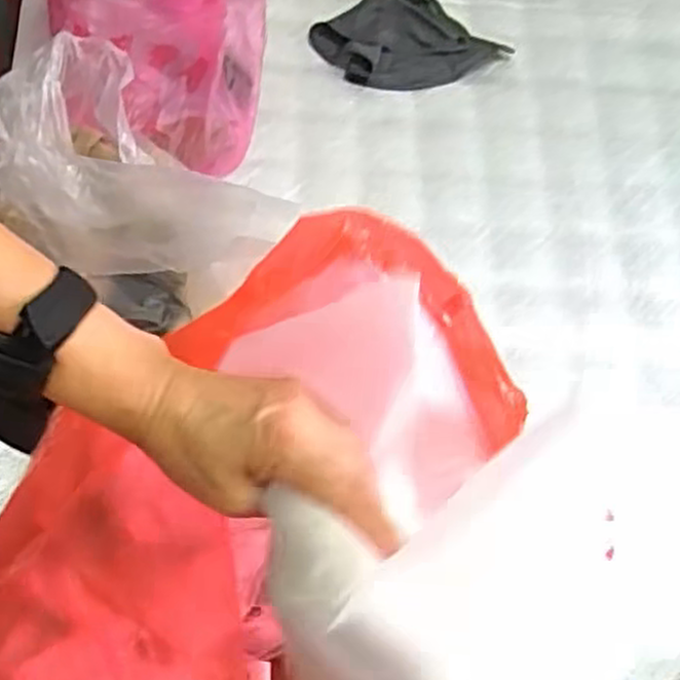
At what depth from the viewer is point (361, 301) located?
1.271 ft

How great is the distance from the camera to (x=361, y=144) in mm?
983

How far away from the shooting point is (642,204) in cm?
101.8

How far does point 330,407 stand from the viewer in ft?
1.326

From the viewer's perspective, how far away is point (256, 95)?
3.119ft

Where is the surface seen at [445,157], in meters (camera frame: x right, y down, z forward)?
(0.106, -0.205, 0.989)

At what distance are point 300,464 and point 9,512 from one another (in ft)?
1.093

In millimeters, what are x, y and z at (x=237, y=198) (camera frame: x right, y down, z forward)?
(-75, -95, 554)

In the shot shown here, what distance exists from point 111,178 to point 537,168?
0.571 meters

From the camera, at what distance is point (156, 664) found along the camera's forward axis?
0.577m

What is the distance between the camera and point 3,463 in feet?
2.318

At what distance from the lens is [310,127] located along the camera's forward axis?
978mm

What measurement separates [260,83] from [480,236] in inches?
12.06

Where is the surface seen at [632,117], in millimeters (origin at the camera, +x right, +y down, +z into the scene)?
(327, -259, 1082)

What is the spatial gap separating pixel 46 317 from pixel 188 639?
1.160 ft

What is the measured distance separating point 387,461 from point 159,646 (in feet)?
0.884

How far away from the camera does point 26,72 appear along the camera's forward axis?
659 mm
